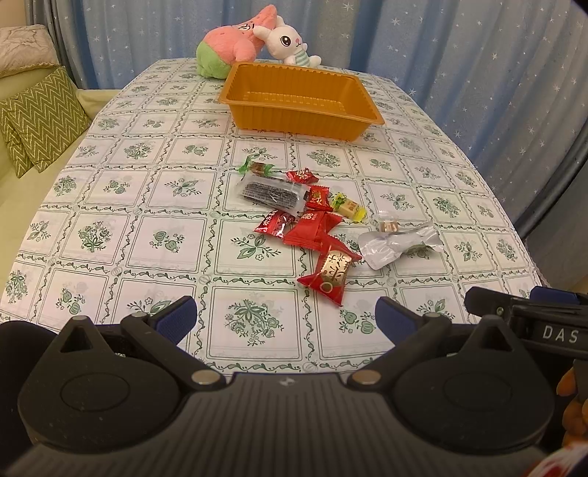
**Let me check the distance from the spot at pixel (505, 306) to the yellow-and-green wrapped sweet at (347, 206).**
Roughly 24.4 cm.

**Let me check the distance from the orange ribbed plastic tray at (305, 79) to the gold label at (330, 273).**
Roughly 45.8 cm.

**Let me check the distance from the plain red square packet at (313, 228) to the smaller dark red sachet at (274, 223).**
Roughly 4.6 cm.

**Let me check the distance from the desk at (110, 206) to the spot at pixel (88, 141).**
Roughly 20.0 cm.

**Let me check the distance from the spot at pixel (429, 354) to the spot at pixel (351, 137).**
Roughly 44.5 cm.

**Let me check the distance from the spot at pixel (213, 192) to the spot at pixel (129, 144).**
Roughly 20.1 cm.

